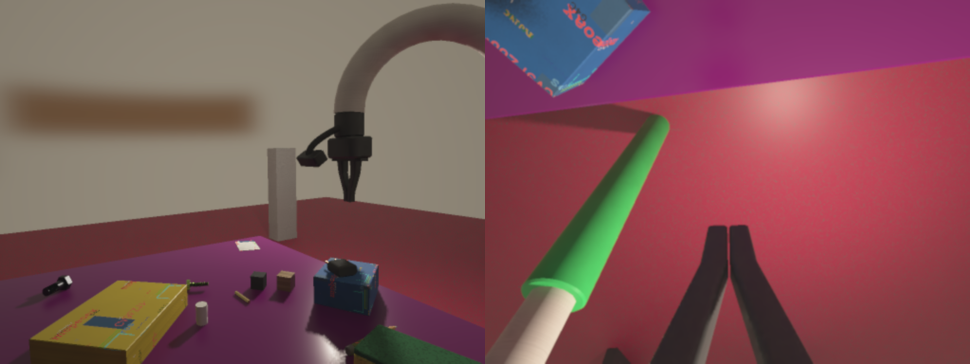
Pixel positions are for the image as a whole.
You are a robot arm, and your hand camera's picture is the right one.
Input: So how far away from us is the point at (716, 27) in this picture?
Output: 18.7 cm
Input: closest to cam between the point at (657, 226) and the point at (574, 11)?
Output: The point at (574, 11)
Input: does the point at (815, 109) sit further than 62 cm away from the lens
Write 1 for yes and 0 for no.
Output: 1
Input: How much distance lies between the point at (657, 226) and the point at (815, 109), point to point?
Output: 91.7 cm
Input: Judging from the image, how far is the point at (716, 27) from the point at (944, 226)?
Output: 163.3 cm
